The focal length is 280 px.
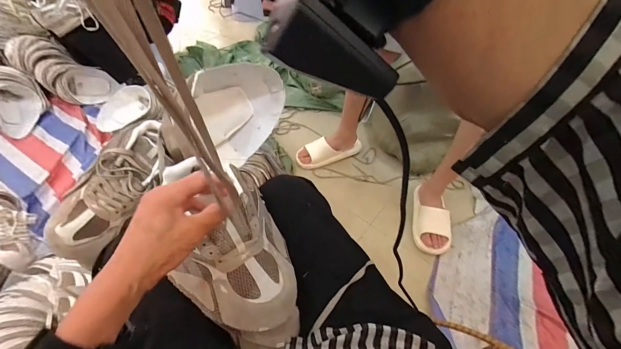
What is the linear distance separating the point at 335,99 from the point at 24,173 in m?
1.296

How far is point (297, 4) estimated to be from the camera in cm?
12.0

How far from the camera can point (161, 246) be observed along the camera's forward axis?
242 mm

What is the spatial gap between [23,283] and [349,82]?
902mm

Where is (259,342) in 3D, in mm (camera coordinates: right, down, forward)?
(-64, 209, 355)

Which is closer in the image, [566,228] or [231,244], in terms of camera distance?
[566,228]

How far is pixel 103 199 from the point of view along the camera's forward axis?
43.9cm

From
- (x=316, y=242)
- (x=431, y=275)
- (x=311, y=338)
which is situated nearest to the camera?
(x=311, y=338)

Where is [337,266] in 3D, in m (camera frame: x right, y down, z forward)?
(0.039, 0.132, 0.407)

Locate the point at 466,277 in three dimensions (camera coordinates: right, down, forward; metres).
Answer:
(0.465, 0.308, 0.847)

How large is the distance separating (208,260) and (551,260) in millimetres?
327

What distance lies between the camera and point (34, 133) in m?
1.209

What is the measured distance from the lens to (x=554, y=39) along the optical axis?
0.127 m

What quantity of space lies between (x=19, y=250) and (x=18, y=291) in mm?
99

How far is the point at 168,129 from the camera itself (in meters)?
0.439

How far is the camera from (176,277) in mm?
368

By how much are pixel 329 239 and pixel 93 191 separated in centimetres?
37.3

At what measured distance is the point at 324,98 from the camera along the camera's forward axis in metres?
1.387

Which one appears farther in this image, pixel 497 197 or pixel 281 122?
pixel 281 122

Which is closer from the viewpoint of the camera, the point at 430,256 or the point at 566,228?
the point at 566,228

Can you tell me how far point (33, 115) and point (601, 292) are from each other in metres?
1.804

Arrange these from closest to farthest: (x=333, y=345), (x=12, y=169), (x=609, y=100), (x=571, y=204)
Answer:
1. (x=609, y=100)
2. (x=571, y=204)
3. (x=333, y=345)
4. (x=12, y=169)

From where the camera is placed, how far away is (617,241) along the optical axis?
0.419 feet
